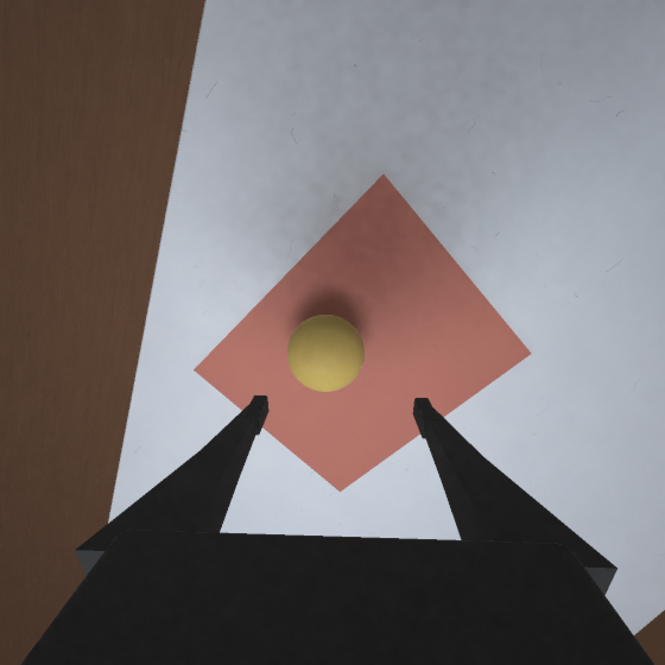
How much is the distance from the ball at (325,353) to point (632,454)? Answer: I get 36.7 centimetres.
Does the ball at (325,353) lie farther from the camera than point (55,524)? Answer: no
hey which is further back, point (594,230) or point (632,454) Answer: Farther: point (632,454)
point (36,131) vs point (412,32), which is further away Answer: That would be point (36,131).
Say whether point (616,113) is located less than 9 centimetres from the camera that shot this. Answer: no
